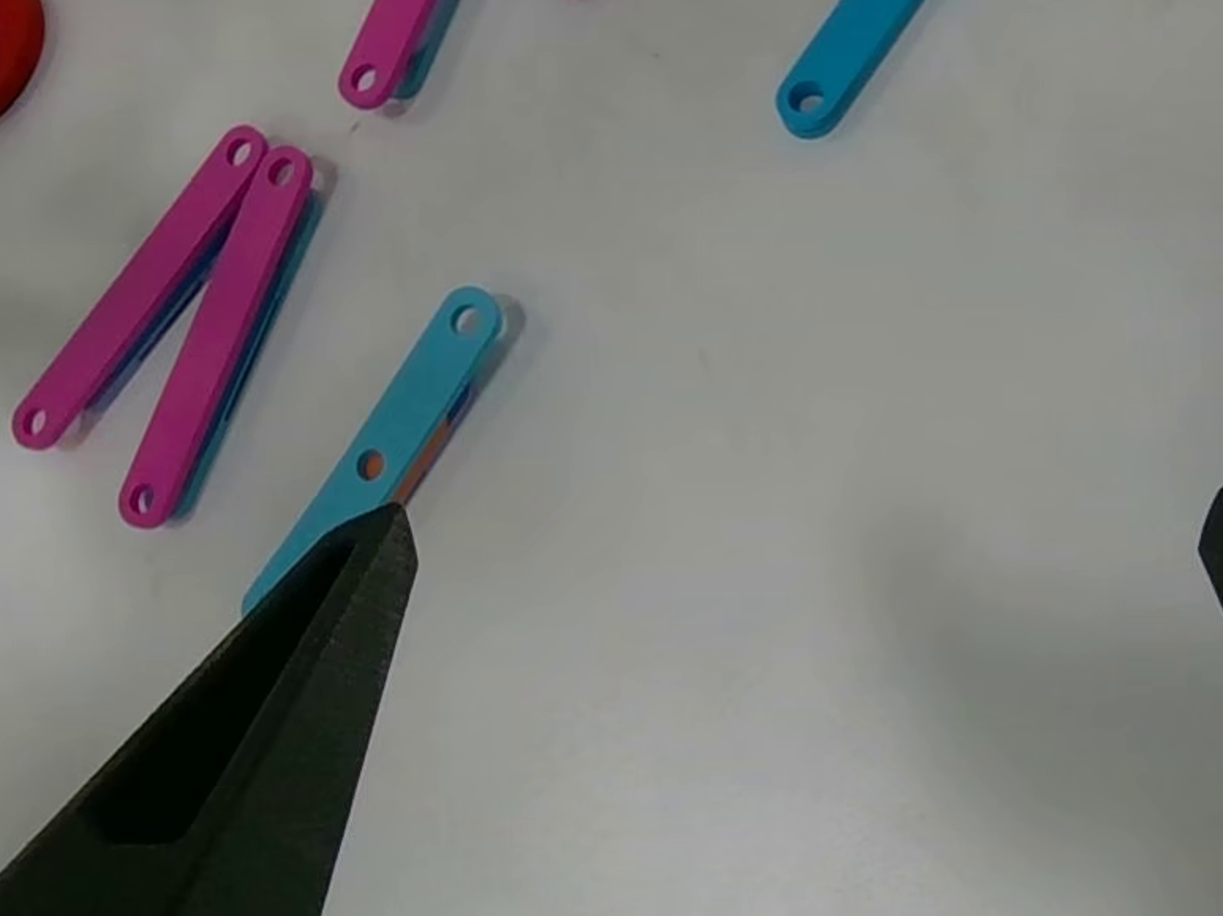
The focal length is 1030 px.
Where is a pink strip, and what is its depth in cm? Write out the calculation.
Location: (86, 364)
Opposite edges: (24, 444), (262, 133)
Span in pixels = sqrt((262 - 24)^2 + (444 - 133)^2) = 392 px
Actual span ≈ 12.9 cm
Depth = focal length * actual span / span in pixels = 1030 * 12.9 / 392 = 33.9 cm
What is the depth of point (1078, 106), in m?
0.267
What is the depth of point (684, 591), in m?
0.274
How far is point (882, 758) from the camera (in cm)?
25.1
